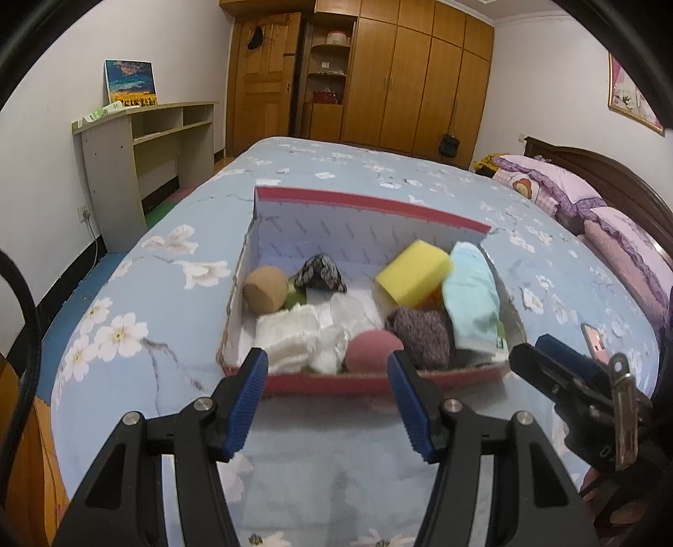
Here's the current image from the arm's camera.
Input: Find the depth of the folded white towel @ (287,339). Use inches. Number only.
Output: 6.0
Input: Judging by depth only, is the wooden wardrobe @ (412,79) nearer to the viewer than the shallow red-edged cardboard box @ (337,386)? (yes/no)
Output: No.
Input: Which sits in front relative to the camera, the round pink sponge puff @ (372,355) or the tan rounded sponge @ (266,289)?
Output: round pink sponge puff
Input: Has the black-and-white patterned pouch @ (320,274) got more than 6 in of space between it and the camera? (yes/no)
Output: Yes.
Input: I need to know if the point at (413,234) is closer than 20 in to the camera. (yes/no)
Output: Yes.
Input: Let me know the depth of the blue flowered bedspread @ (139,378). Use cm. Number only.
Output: 16.4
